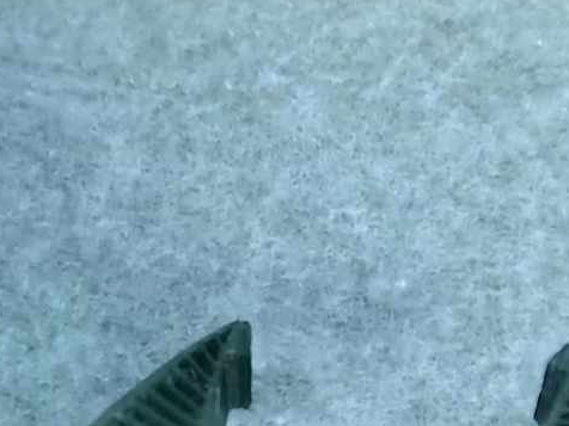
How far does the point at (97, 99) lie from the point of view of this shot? The point at (97, 99) sits about 0.166 m away.
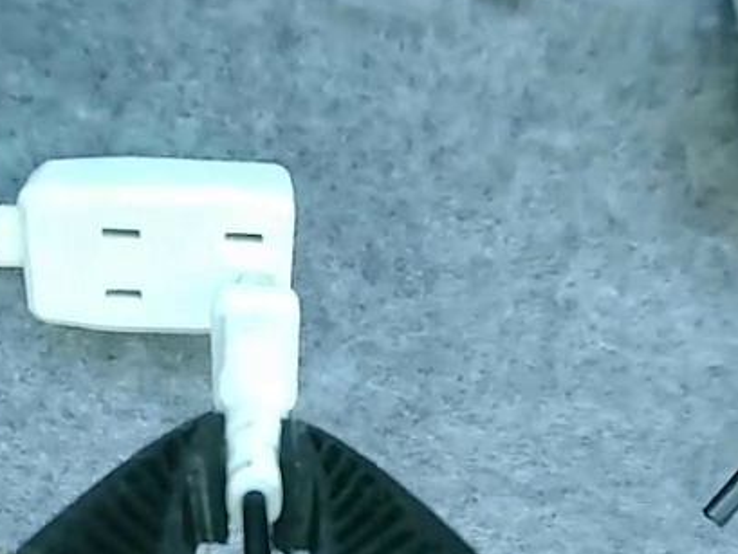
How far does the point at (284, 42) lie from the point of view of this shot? The point at (284, 42) sits about 0.148 m away.
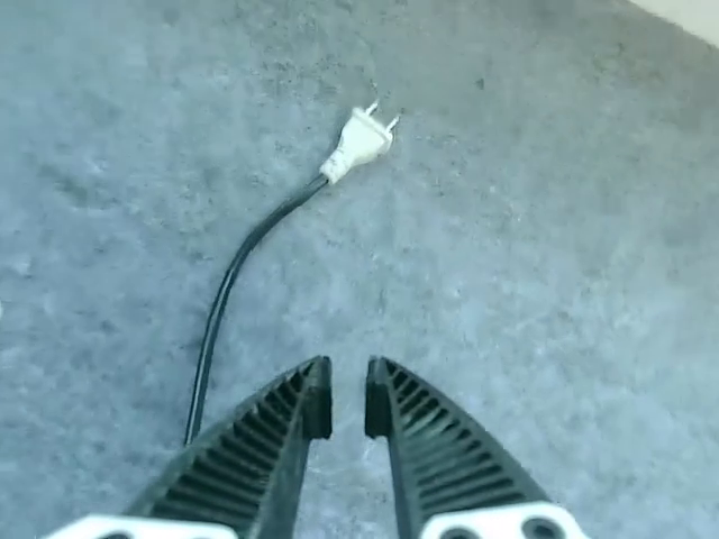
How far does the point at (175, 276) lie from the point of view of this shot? The point at (175, 276) sits about 0.190 m away.
